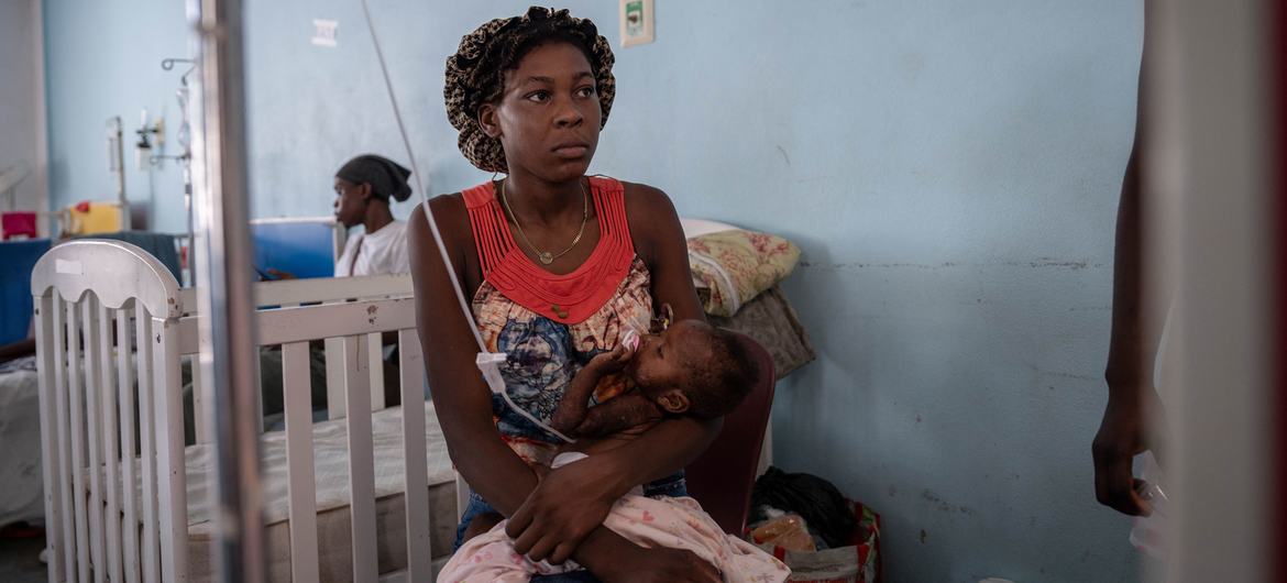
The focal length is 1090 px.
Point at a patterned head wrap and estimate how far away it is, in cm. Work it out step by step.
Position in the image: (504, 57)
Opposite edges: (447, 116), (592, 22)
Span in pixels = sqrt((592 - 447)**2 + (116 - 22)**2) = 173 px
Actual span ~ 26.3 cm
Distance = focal length * actual span / span in pixels = 1090 * 26.3 / 173 = 165.7 cm
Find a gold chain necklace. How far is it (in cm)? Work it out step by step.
Position in the image: (547, 254)
Opposite edges: (514, 226), (584, 227)
Span in pixels = sqrt((584 - 514)**2 + (227 - 226)**2) = 70 px
Actual span ~ 10.9 cm
Distance = focal length * actual span / span in pixels = 1090 * 10.9 / 70 = 169.7 cm
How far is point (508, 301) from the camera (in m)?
1.61
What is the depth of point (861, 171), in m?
2.26
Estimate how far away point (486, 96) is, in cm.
166.7
